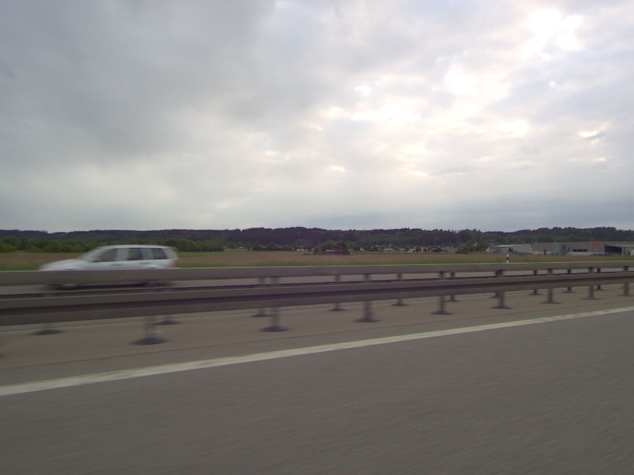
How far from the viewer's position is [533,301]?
10.8 metres

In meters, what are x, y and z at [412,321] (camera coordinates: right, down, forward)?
(1.72, 1.46, 7.54)

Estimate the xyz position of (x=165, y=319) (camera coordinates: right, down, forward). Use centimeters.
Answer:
(-295, 154, 827)

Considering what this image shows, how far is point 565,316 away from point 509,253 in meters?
27.1

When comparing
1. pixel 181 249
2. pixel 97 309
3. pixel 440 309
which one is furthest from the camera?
pixel 181 249

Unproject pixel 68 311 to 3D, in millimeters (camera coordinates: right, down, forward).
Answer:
(-3184, 911, 5475)

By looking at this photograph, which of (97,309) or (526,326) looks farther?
(526,326)

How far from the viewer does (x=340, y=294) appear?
759 cm

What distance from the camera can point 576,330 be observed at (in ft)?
23.2

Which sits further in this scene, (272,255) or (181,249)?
(272,255)

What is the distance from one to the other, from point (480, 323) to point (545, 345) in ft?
5.06

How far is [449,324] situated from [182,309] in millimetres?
4436

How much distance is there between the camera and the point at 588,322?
7732mm

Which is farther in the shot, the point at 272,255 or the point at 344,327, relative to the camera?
the point at 272,255

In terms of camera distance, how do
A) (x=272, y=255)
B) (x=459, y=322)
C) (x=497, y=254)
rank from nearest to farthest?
1. (x=459, y=322)
2. (x=272, y=255)
3. (x=497, y=254)

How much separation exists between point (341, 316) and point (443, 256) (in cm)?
2551

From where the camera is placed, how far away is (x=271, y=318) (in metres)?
8.54

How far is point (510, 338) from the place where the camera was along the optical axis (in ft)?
20.7

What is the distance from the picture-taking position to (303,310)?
33.6 feet

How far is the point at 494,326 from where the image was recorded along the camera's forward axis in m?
7.20

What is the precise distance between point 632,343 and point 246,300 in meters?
5.93

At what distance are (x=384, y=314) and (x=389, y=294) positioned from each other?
89cm

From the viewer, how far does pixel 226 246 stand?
16825mm
